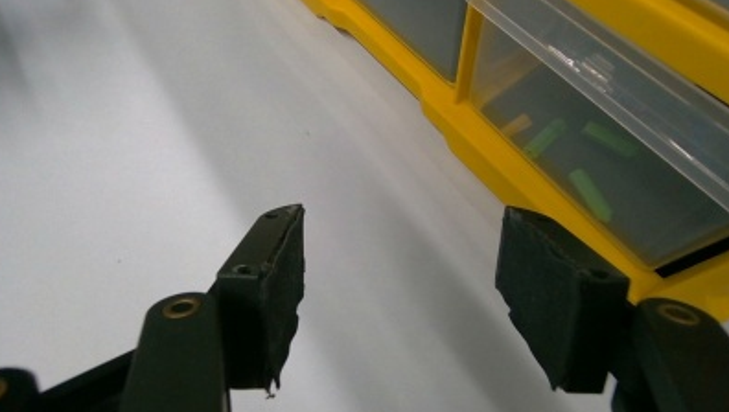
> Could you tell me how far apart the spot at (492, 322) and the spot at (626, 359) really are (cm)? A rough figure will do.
12 centimetres.
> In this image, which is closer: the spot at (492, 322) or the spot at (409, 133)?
The spot at (492, 322).
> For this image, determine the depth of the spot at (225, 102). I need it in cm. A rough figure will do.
26 centimetres.
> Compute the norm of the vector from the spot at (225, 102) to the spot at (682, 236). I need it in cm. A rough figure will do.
25 centimetres.
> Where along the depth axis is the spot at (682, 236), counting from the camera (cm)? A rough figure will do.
14 centimetres.
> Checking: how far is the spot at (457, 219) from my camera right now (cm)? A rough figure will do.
21 centimetres.
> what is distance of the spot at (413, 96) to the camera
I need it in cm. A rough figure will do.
24 centimetres.
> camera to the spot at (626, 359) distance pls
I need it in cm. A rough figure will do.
7 centimetres.
